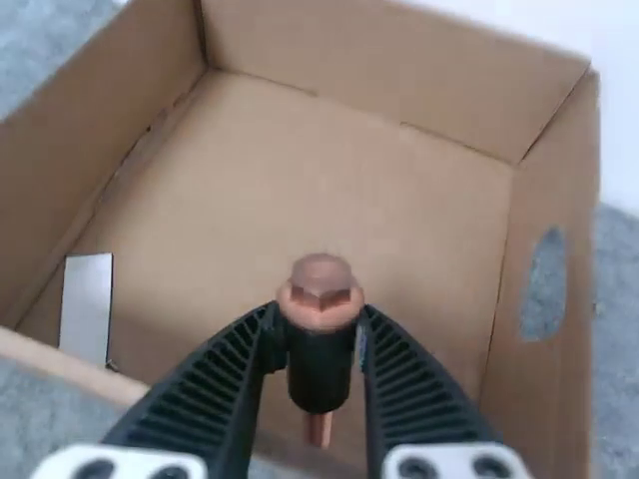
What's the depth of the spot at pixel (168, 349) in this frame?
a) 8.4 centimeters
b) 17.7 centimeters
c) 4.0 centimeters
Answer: b) 17.7 centimeters
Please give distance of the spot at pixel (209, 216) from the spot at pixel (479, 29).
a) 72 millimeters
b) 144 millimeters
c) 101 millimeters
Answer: b) 144 millimeters
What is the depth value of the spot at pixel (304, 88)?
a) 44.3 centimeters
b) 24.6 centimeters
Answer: b) 24.6 centimeters
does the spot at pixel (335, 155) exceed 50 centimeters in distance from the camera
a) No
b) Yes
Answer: a) No
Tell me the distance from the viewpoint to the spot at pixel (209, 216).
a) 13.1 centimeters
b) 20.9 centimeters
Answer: b) 20.9 centimeters
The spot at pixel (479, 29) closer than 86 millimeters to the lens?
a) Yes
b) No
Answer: b) No
